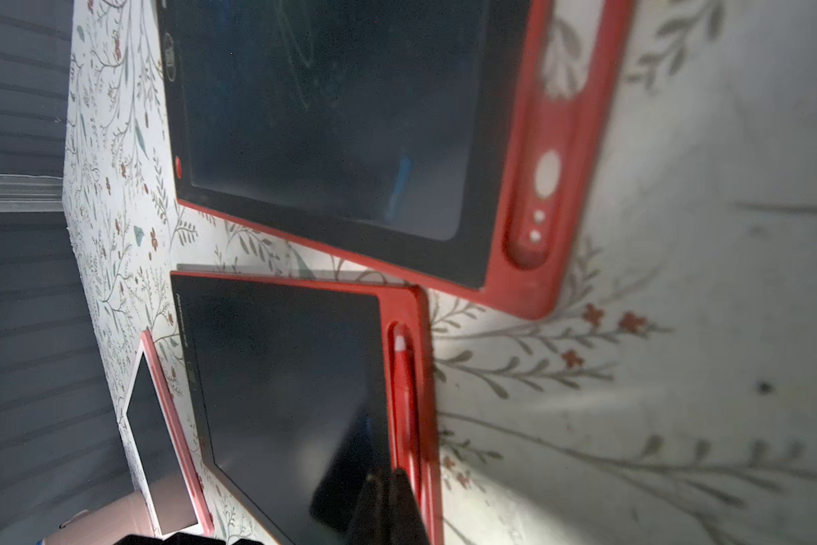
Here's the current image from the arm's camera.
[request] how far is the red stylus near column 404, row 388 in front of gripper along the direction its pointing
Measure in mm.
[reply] about 17 mm
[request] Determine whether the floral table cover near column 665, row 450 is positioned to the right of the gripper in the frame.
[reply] yep
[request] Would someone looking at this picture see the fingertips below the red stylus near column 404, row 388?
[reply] yep
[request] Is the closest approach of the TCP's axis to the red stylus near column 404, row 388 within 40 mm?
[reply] yep
